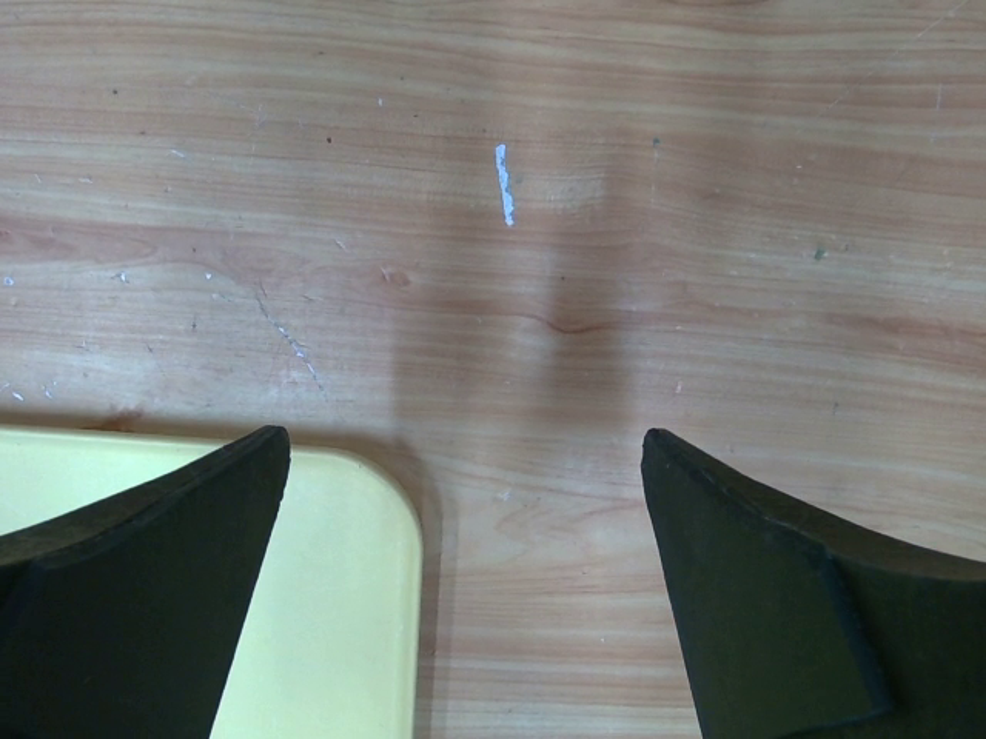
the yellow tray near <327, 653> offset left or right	Left by 0.05 m
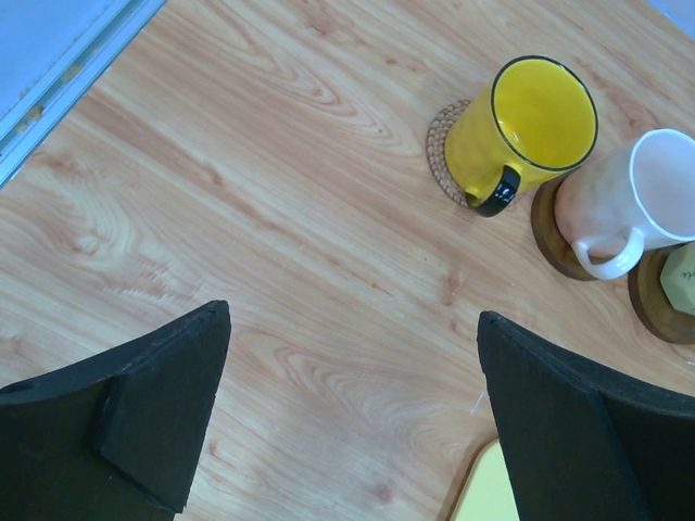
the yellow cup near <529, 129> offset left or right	Right by 0.15 m
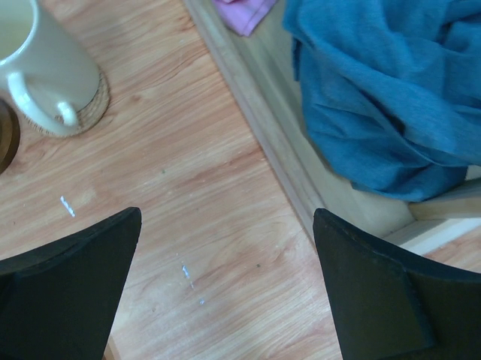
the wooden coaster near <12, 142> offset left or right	Left by 0.24 m
